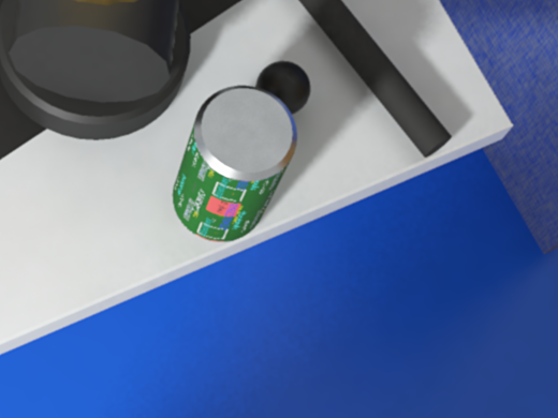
From the can located at (233, 162), how far is point (452, 226)? A rough figure will do. 34 inches
Say which is nearer to the lens: point (452, 226) or point (204, 225). point (204, 225)
how far away is the can located at (233, 162) from the camera in this shot
A rough figure will do. 34 inches
Depth of the ball located at (285, 84) from the viewer? A rough figure will do. 39 inches
For this image, is point (176, 184) less than 20 inches away from the camera? no
What's the extra depth of point (465, 253) beyond point (244, 145)? A rough figure will do. 32 inches
Find the depth of point (70, 13). A rough figure will do. 34 inches
distance camera point (258, 86)
A rough figure will do. 39 inches
